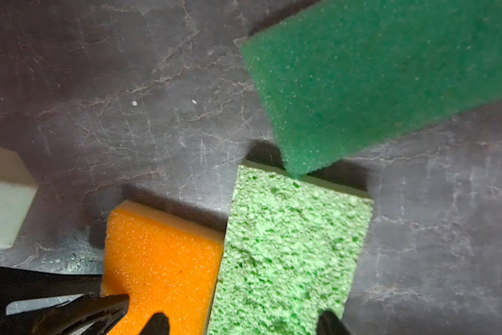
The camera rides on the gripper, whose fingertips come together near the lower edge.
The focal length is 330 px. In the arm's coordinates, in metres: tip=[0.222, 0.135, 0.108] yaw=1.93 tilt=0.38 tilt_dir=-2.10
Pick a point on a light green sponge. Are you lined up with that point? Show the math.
Light green sponge: pixel (298, 223)
Where the gripper would land: (277, 223)
Error right in the picture ≈ 0.011 m
Error up in the picture ≈ 0.001 m
Picture right, in the arm's axes = (cos(yaw), sin(yaw)) = (cos(1.93), sin(1.93)) = (-0.352, 0.936)
Picture up, in the arm's axes = (-sin(yaw), cos(yaw)) = (-0.936, -0.352)
Move = error right * picture right + error up * picture up = 0.011 * (-0.352, 0.936) + 0.001 * (-0.936, -0.352) = (-0.005, 0.010) m
Target = tip + move = (0.222, 0.135) + (-0.005, 0.010) = (0.217, 0.145) m
Distance to move = sqrt((-0.005)^2 + 0.010^2) = 0.011 m
Lined up (within 0.02 m)? 0.011 < 0.02, so yes
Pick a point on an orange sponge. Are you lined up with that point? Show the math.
Orange sponge: pixel (162, 252)
Where the gripper would land: (277, 223)
Error right in the picture ≈ -0.068 m
Error up in the picture ≈ -0.024 m
Picture right, in the arm's axes = (cos(yaw), sin(yaw)) = (cos(1.93), sin(1.93)) = (-0.352, 0.936)
Picture up, in the arm's axes = (-sin(yaw), cos(yaw)) = (-0.936, -0.352)
Move = error right * picture right + error up * picture up = -0.068 * (-0.352, 0.936) + (-0.024) * (-0.936, -0.352) = (0.046, -0.055) m
Target = tip + move = (0.222, 0.135) + (0.046, -0.055) = (0.268, 0.080) m
Distance to move = sqrt(0.046^2 + (-0.055)^2) = 0.072 m
Lined up (within 0.02 m)? 0.072 >= 0.02, so no
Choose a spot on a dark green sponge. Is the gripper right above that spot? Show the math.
Dark green sponge: pixel (421, 43)
Where the gripper would land: (277, 223)
Error right in the picture ≈ 0.061 m
Error up in the picture ≈ 0.084 m
Picture right, in the arm's axes = (cos(yaw), sin(yaw)) = (cos(1.93), sin(1.93)) = (-0.352, 0.936)
Picture up, in the arm's axes = (-sin(yaw), cos(yaw)) = (-0.936, -0.352)
Move = error right * picture right + error up * picture up = 0.061 * (-0.352, 0.936) + 0.084 * (-0.936, -0.352) = (-0.100, 0.028) m
Target = tip + move = (0.222, 0.135) + (-0.100, 0.028) = (0.122, 0.163) m
Distance to move = sqrt((-0.100)^2 + 0.028^2) = 0.104 m
Lined up (within 0.02 m)? 0.104 >= 0.02, so no
